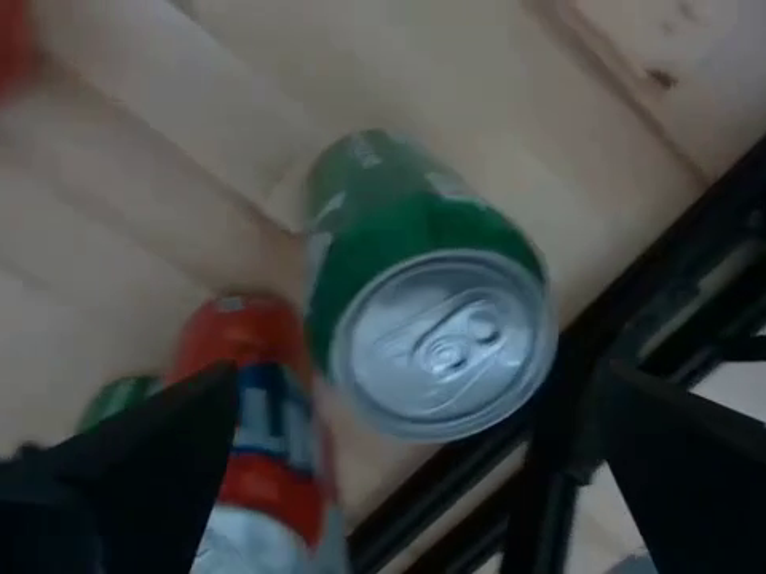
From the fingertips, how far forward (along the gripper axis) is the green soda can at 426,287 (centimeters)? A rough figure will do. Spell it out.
one centimetre
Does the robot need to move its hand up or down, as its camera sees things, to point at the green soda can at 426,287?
up
